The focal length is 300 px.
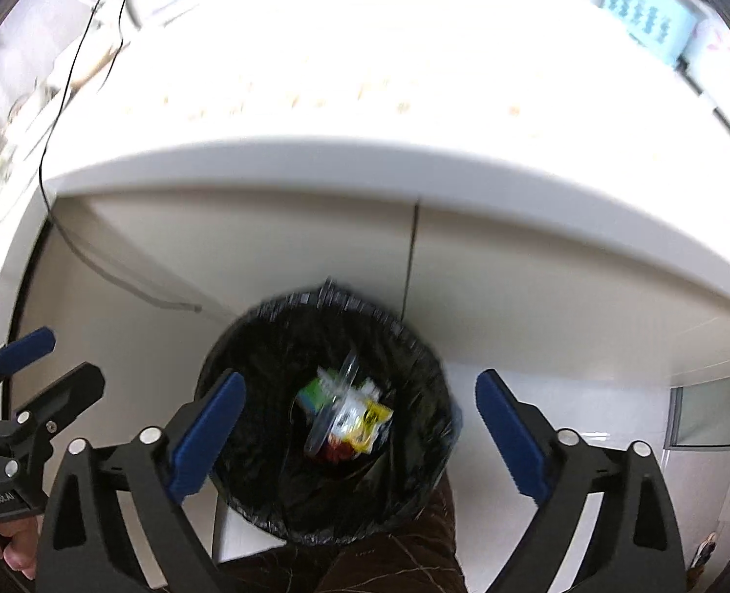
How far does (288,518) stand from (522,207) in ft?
1.113

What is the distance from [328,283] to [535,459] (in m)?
0.301

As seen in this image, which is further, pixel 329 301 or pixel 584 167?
pixel 329 301

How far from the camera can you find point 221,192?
0.209m

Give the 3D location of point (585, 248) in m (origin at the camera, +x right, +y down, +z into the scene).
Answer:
(0.148, -0.032, 0.161)

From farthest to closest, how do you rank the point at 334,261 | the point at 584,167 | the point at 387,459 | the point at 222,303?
the point at 222,303, the point at 387,459, the point at 334,261, the point at 584,167

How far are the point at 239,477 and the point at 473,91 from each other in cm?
39.9

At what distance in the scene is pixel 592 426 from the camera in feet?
2.442

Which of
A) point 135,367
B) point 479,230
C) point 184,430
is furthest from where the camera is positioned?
point 135,367

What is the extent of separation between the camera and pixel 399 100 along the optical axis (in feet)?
0.352

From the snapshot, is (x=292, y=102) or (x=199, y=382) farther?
(x=199, y=382)

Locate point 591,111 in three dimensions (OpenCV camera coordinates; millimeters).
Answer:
(119, -96, 101)

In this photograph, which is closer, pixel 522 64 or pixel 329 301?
pixel 522 64

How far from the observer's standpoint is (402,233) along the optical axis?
21.1cm

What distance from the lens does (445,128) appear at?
10.4 cm

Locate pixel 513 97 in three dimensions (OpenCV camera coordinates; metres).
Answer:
(0.068, -0.090, 0.103)

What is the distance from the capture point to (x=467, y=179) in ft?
0.382

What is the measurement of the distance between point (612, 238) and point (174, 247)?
0.460 metres

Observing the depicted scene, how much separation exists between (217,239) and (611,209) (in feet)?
1.113

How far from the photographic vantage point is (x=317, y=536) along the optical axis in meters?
0.230

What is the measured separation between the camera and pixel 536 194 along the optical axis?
0.111 meters

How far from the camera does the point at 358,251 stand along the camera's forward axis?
25.5 cm

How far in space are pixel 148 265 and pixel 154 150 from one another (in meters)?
0.388
